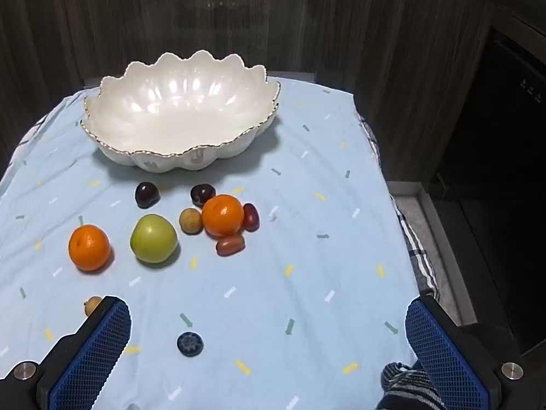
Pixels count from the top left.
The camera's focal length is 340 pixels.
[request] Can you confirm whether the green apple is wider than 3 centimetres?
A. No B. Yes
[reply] B.
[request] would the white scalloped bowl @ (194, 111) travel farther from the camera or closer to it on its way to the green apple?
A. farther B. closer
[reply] B.
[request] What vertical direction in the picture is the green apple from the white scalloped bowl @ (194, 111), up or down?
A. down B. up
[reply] A.
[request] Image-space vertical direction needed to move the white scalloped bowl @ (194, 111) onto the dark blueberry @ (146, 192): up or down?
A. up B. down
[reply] B.
